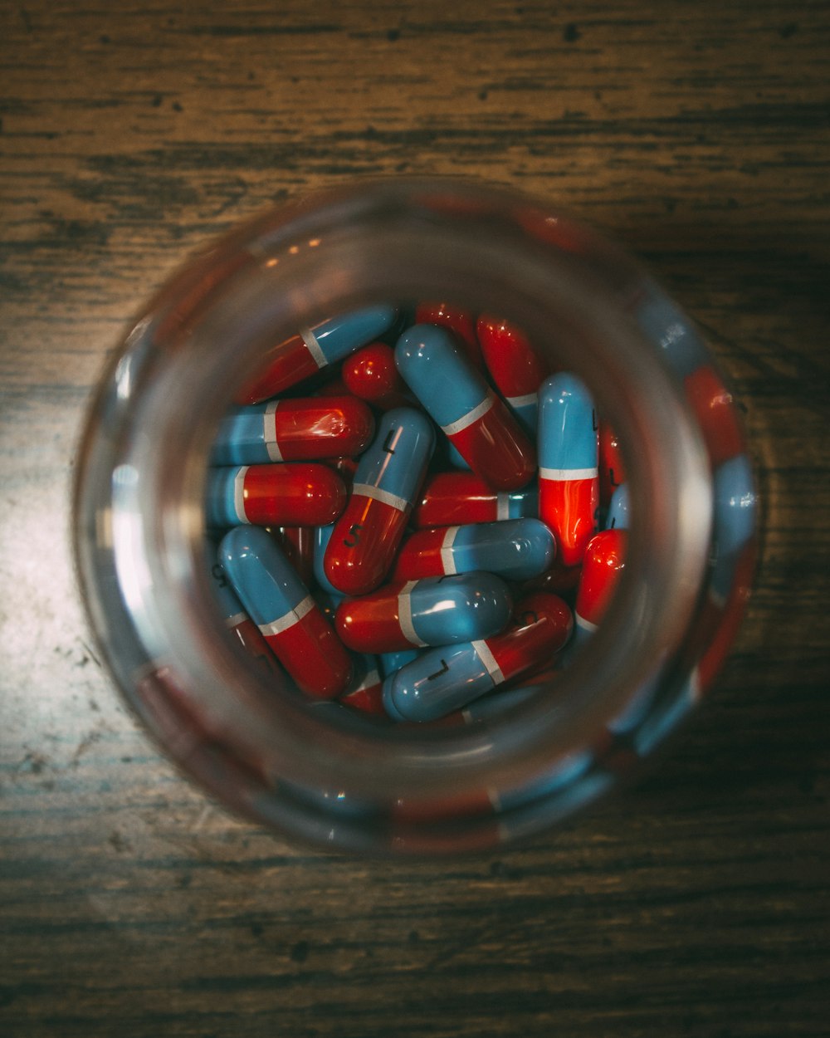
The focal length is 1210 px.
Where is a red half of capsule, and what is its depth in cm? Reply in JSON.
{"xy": [363, 545], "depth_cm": 13.0}
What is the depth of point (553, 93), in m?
0.13
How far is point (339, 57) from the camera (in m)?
0.13
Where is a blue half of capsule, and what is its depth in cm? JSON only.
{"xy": [505, 548], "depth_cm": 12.8}
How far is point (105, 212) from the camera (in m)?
0.13
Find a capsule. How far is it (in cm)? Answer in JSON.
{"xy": [568, 465], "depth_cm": 12.8}
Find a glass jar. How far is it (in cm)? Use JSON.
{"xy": [333, 740], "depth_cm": 10.4}
